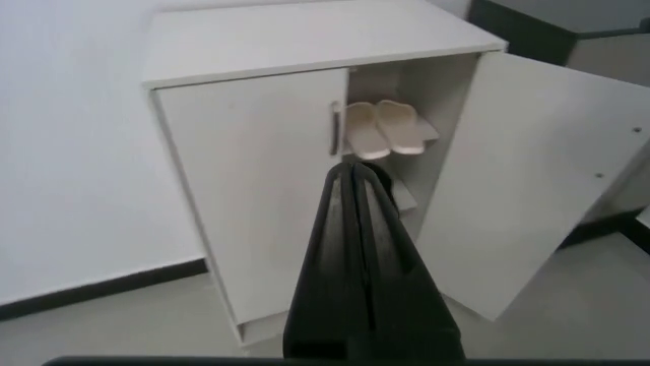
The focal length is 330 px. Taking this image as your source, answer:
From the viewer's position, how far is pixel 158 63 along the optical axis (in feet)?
1.356

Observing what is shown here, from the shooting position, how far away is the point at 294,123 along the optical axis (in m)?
0.489

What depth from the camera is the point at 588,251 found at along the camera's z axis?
4.231 ft

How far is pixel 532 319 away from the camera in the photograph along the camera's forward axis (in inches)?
42.71

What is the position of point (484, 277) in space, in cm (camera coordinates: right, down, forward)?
(38.7, 21.7, 79.7)

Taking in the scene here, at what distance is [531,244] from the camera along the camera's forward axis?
2.209 ft

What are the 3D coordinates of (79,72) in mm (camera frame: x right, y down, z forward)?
(-462, -215, 626)

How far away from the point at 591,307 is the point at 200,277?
1.338 m

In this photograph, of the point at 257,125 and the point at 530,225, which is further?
the point at 530,225

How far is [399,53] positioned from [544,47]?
0.351 m

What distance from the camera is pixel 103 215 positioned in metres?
0.845

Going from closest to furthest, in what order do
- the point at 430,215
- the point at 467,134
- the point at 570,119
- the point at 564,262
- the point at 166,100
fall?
the point at 166,100
the point at 570,119
the point at 467,134
the point at 430,215
the point at 564,262

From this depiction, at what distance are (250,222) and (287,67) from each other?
28.8 centimetres

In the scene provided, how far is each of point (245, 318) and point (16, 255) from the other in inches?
24.05

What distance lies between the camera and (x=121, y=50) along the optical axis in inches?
24.49

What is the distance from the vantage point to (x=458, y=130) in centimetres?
63.8

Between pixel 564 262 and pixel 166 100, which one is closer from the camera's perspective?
pixel 166 100

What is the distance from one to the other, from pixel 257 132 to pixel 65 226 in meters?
0.682

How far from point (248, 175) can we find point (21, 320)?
978 millimetres

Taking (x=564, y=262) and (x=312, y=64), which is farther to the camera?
(x=564, y=262)

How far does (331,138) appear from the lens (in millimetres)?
527

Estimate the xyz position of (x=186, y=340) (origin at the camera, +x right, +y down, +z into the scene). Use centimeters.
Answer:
(-39.7, 44.3, 95.7)

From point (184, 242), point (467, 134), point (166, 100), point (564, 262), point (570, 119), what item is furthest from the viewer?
point (564, 262)
